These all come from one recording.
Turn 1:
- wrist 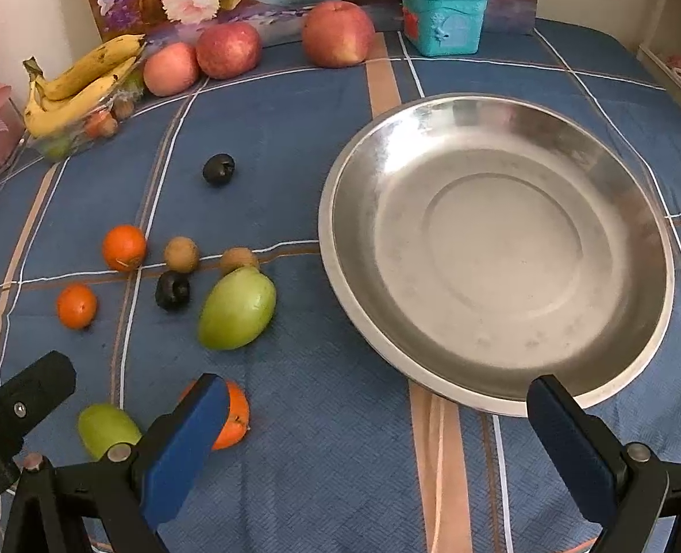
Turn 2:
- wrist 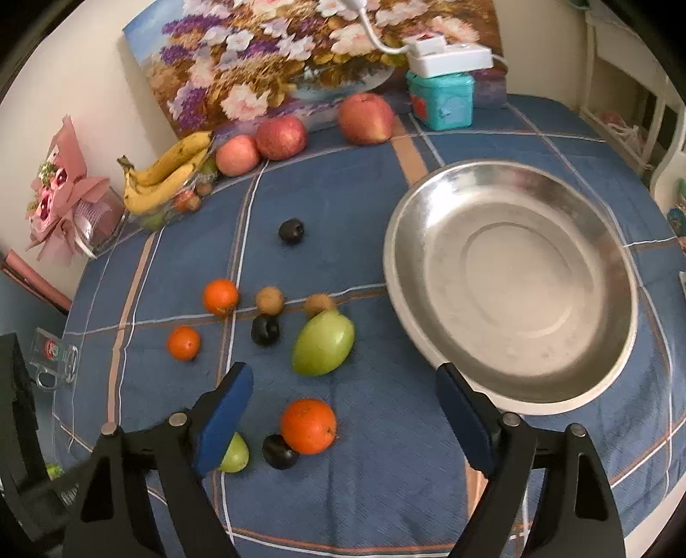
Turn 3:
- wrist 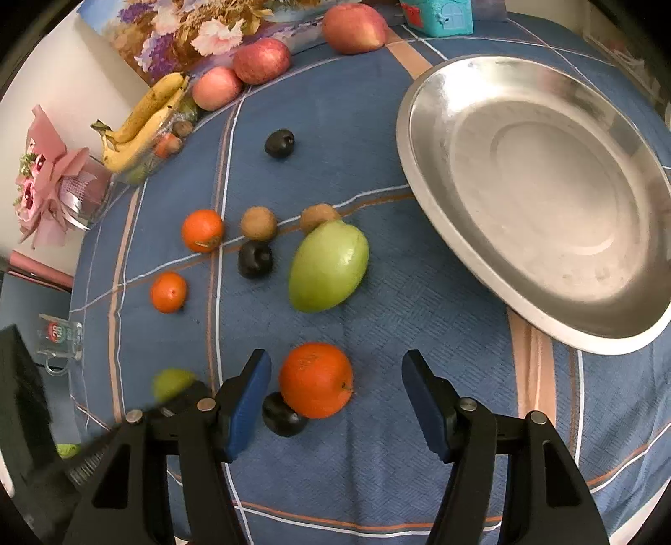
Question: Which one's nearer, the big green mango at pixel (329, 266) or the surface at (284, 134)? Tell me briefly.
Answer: The big green mango at pixel (329, 266).

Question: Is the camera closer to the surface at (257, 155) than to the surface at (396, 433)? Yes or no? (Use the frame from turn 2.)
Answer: No

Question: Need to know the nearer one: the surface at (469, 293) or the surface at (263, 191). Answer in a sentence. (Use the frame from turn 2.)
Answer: The surface at (469, 293) is nearer.

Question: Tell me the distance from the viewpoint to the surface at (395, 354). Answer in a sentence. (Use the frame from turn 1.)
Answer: It's 15.6 cm away.

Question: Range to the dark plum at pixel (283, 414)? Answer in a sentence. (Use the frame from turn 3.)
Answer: I'd say 12.5 cm.

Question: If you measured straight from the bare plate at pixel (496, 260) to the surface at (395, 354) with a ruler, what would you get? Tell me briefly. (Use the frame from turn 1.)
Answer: Approximately 9.8 cm.

